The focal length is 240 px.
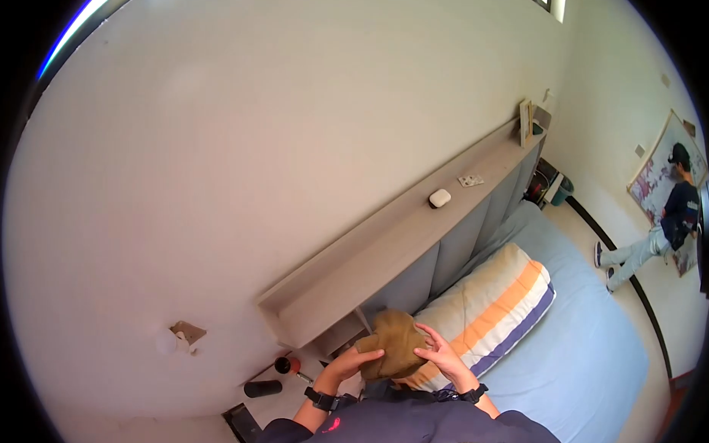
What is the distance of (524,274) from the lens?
2.480ft

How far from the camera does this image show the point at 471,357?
0.671 metres

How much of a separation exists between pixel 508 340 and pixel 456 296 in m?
0.300

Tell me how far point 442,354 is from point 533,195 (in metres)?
1.361

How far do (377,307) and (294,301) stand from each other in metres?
0.218

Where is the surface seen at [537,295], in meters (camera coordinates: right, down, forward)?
(0.744, 0.283, 0.703)

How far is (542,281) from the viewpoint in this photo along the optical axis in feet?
2.381

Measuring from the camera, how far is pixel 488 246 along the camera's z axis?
0.994 meters

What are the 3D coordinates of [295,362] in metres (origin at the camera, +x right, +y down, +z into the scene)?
(-0.252, 0.585, 0.827)

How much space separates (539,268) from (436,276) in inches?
19.64

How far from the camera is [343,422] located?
0.706 feet

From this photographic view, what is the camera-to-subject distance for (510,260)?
0.818 m

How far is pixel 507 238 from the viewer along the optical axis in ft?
3.371

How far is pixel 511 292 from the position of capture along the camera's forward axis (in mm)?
733

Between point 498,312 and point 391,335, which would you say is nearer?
point 391,335

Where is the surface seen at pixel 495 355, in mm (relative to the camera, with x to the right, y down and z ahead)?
(544, 506, 669)

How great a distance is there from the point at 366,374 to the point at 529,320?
73.9cm

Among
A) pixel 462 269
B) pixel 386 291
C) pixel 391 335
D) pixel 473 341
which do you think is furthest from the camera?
pixel 462 269

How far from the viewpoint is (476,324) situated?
2.341 feet

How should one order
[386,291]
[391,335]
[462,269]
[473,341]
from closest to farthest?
[391,335]
[386,291]
[473,341]
[462,269]

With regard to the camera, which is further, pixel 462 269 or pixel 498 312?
pixel 462 269

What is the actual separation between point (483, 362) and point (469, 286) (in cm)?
31.8
